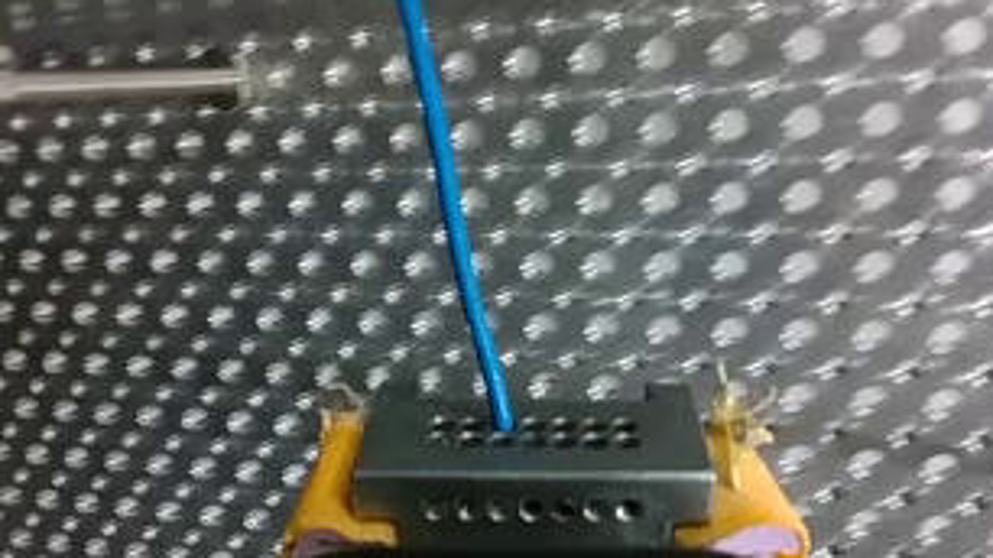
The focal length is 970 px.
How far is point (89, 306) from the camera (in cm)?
36.7
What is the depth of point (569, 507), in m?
0.117
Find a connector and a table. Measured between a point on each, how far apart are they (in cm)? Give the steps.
Connector: pixel (527, 485), depth ≈ 11.6 cm
Table: pixel (897, 235), depth ≈ 27.0 cm
Gap in the image plane ≈ 11.6 cm
Depth gap = 27.0 − 11.6 = 15.4 cm
Straight-line distance = √(gap in the image plane² + depth gap²) = √(11.6² + 15.4²) = 19.3 cm
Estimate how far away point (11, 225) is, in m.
0.365
